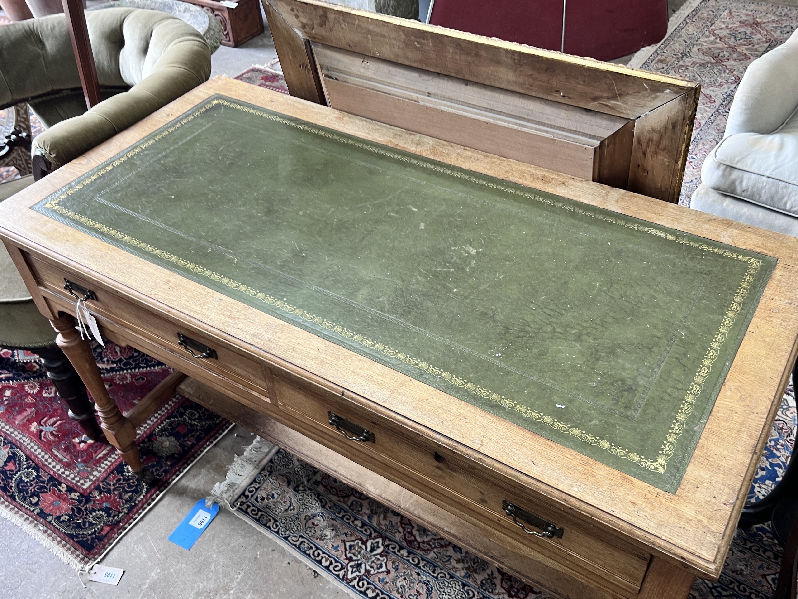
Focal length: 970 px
- direct distance the blue auction tag at (194,524)–the green leather desk top at (441,275): 84 cm.
- the blue auction tag at (194,524) camera distance: 199 cm.
- camera-to-sofa arm at (128,104) distance: 187 cm.
- distance from camera to the desk drawer at (159,330): 163 cm.
- point-to-point distance the sofa arm at (128,104)–the desk drawer at (159,330): 51 cm.
- measured depth of the green leather desk top: 152 cm.
- point (729,393) ↔ point (26,511) distance: 145 cm.
